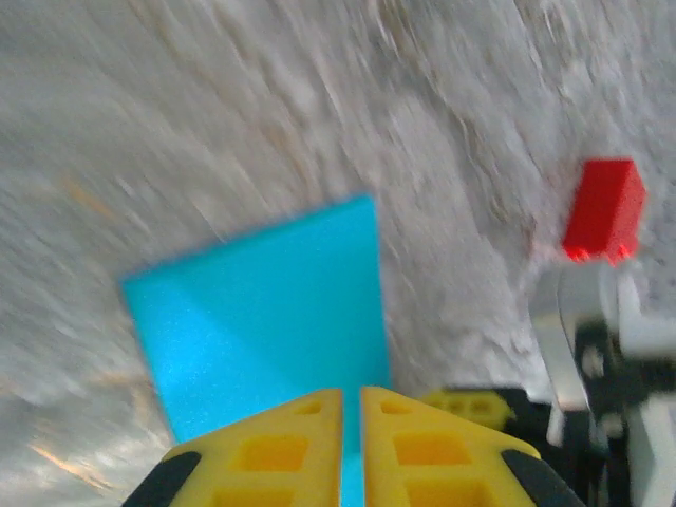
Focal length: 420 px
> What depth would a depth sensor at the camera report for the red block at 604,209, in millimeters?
308 mm
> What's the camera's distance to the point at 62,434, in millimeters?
110 mm
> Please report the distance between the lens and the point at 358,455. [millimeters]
193 mm
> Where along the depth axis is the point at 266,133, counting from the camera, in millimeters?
137 mm
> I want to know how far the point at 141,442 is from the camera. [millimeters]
124 mm
